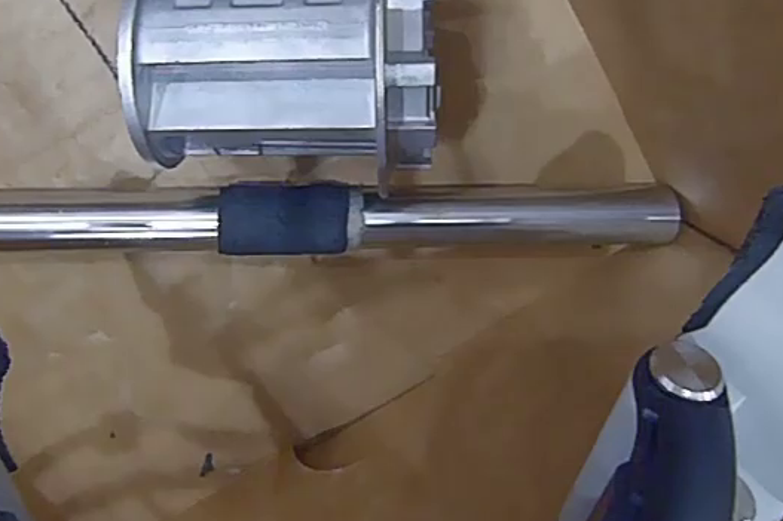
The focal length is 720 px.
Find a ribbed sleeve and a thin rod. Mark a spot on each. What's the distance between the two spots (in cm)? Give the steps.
Ribbed sleeve: at (263, 74), depth ≈ 14.3 cm
Thin rod: at (51, 223), depth ≈ 17.6 cm
Gap in the image plane ≈ 6.4 cm
Depth gap = 17.6 - 14.3 = 3.3 cm
Total distance = √(gap in the image plane² + depth gap²) = √(6.4² + 3.3²) = 7.2 cm
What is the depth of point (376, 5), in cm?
13.4
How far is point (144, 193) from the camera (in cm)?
18.0
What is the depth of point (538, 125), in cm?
19.5
